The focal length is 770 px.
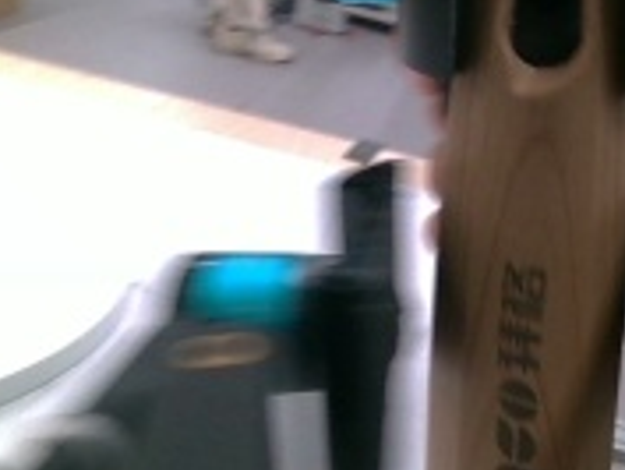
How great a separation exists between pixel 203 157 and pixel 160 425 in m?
0.479

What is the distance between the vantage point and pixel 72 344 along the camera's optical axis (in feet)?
1.099

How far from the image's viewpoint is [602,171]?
77mm

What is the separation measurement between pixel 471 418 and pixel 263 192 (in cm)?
42.7

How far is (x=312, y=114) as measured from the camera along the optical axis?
8.281ft

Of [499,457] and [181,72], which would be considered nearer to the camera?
[499,457]

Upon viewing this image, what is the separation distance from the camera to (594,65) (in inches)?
3.00

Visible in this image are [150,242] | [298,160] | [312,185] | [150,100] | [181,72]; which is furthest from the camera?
[181,72]

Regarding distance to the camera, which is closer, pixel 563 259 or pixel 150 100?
pixel 563 259

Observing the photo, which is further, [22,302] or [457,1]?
[22,302]

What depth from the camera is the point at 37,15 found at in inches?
114.16

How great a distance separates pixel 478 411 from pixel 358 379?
0.052ft

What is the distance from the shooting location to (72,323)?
1.130 feet

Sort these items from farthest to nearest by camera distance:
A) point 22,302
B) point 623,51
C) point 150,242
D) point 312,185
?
point 312,185 → point 150,242 → point 22,302 → point 623,51

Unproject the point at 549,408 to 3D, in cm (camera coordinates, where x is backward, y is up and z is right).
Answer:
(-8.0, -1.9, 2.5)

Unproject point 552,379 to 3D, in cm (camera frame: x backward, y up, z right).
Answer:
(-7.9, -1.5, 2.5)

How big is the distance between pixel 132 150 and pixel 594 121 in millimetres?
477

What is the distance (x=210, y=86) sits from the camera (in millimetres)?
2579

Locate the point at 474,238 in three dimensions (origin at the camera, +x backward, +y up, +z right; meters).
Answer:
(-0.079, 0.000, 0.017)

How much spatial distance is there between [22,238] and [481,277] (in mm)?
356

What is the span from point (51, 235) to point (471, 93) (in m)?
0.355

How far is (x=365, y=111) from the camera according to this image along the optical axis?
8.652 feet

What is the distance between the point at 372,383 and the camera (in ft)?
0.248
